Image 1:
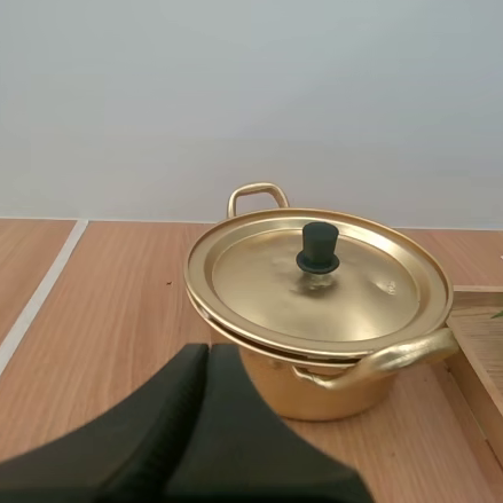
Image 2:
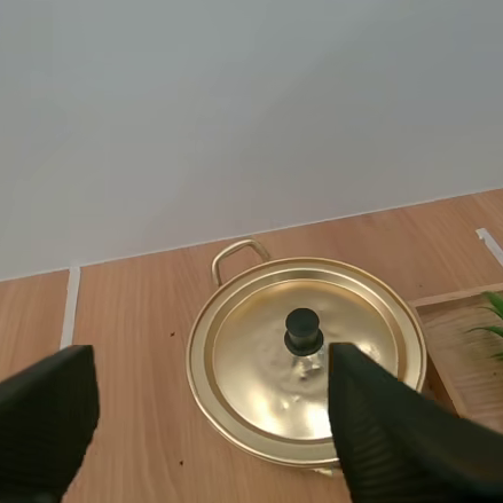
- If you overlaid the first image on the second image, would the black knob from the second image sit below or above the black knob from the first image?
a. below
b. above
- a.
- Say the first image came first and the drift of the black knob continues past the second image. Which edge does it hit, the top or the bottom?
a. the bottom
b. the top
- a.
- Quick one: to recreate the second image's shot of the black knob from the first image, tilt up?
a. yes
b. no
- a.
